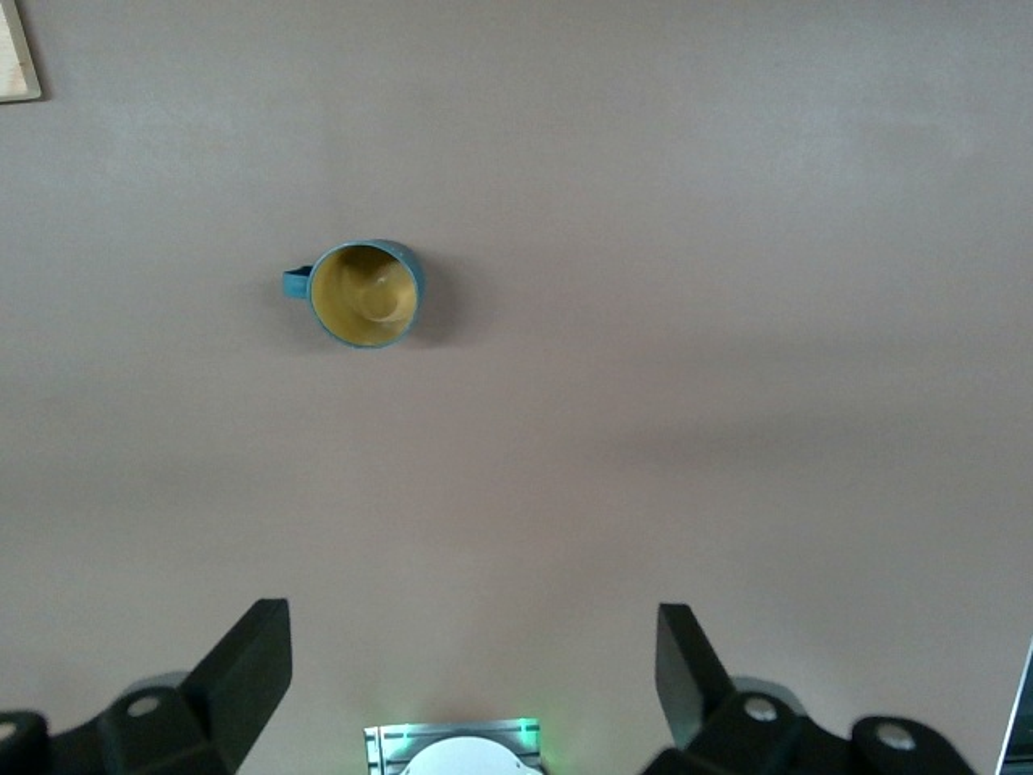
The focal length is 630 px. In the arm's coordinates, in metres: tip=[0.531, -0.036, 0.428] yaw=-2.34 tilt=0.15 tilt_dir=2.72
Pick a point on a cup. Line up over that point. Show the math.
Cup: pixel (363, 289)
Where the gripper would land: (480, 338)
Error right in the picture ≈ -0.103 m
Error up in the picture ≈ 0.048 m
Picture right, in the arm's axes = (cos(yaw), sin(yaw)) = (cos(-2.34), sin(-2.34)) = (-0.696, -0.718)
Picture up, in the arm's axes = (-sin(yaw), cos(yaw)) = (0.718, -0.696)
Move = error right × picture right + error up × picture up = -0.103 × (-0.696, -0.718) + 0.048 × (0.718, -0.696) = (0.106, 0.041) m
Goal = tip + move = (0.531, -0.036) + (0.106, 0.041) = (0.637, 0.005) m
Distance to move = √(0.106² + 0.041²) = 0.114 m
Lined up before moving (within 0.02 m)? 0.114 ≥ 0.02, so no
